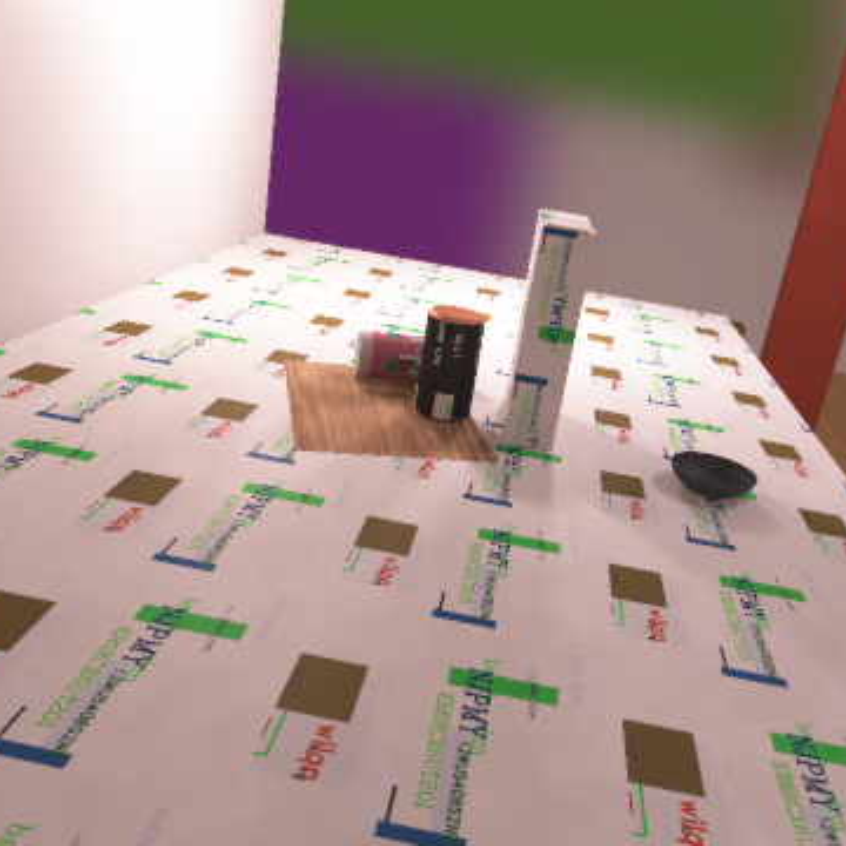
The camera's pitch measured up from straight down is 70°.
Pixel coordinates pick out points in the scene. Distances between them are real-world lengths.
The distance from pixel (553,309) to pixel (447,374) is 0.14 m.
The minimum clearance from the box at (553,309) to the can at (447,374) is 0.04 m.
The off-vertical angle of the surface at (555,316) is 0°.
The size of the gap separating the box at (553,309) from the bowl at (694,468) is 0.13 m.
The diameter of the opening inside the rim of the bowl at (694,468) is 0.09 m.
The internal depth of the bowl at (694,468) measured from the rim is 0.02 m.
